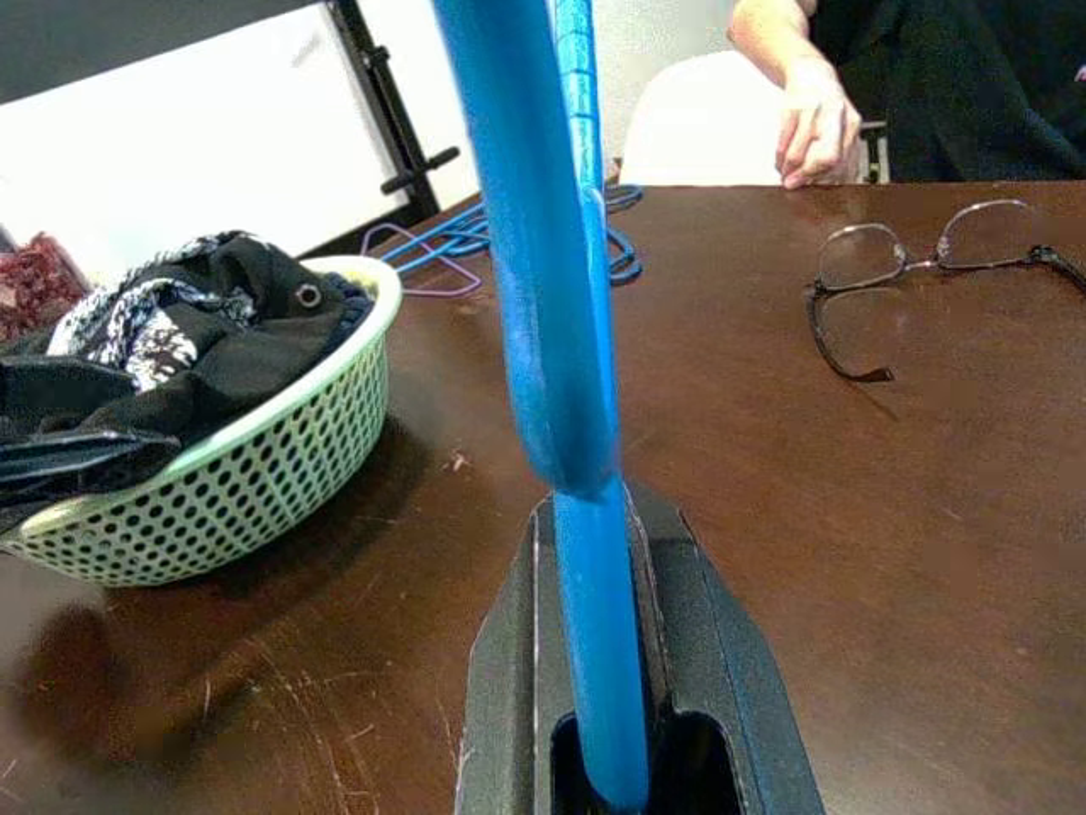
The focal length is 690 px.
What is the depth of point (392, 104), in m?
1.01
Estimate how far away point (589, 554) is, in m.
0.06
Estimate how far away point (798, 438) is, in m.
0.32
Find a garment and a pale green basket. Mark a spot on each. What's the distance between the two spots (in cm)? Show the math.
Garment: at (1005, 119), depth ≈ 72.1 cm
Pale green basket: at (240, 488), depth ≈ 32.7 cm
Gap across the image ≈ 71.6 cm
Depth gap = 72.1 - 32.7 = 39.4 cm
Straight-line distance = √(gap across the image² + depth gap²) = √(71.6² + 39.4²) = 81.7 cm
